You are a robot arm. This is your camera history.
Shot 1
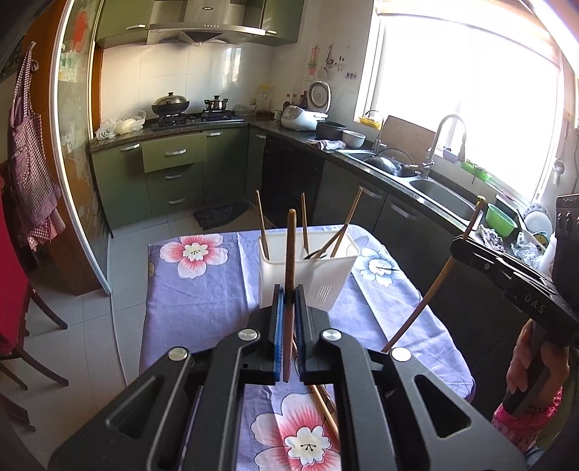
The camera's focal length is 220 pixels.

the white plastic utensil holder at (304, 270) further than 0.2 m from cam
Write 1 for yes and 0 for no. 1
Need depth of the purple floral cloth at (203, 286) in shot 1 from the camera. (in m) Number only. 0.420
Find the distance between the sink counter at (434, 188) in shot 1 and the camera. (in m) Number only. 1.015
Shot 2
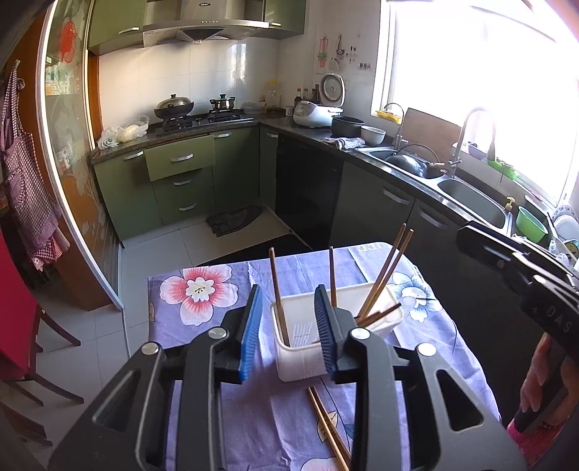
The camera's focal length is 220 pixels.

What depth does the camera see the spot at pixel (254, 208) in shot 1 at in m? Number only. 2.017
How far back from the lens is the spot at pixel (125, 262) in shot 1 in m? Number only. 1.292
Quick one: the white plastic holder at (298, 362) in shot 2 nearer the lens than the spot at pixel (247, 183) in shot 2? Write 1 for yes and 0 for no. 1
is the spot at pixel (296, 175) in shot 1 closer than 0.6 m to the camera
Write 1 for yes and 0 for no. 0
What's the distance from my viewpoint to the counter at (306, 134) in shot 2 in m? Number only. 1.193
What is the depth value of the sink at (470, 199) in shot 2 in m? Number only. 0.820
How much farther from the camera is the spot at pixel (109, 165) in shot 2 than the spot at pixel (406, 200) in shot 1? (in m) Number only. 0.269
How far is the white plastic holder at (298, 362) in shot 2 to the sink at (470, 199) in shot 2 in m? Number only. 1.126
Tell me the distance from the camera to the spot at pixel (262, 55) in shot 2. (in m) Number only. 1.646
